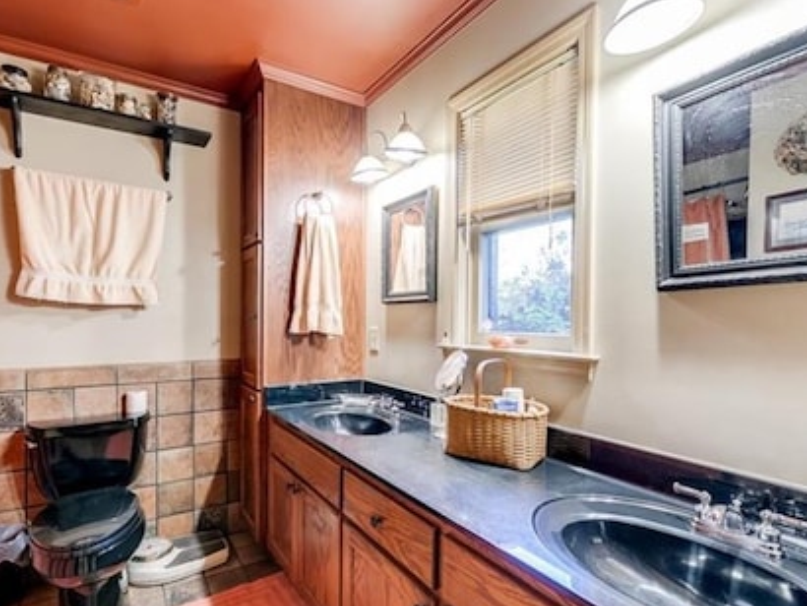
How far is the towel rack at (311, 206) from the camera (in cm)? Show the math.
Edges: (294, 206), (332, 206)
True size ~ 19.1 cm
Apparent size = 332 - 294 = 38 px
Focal length ~ 430 px
Depth = focal length * true size / apparent size = 430 * 19.1 / 38 = 216.1 cm
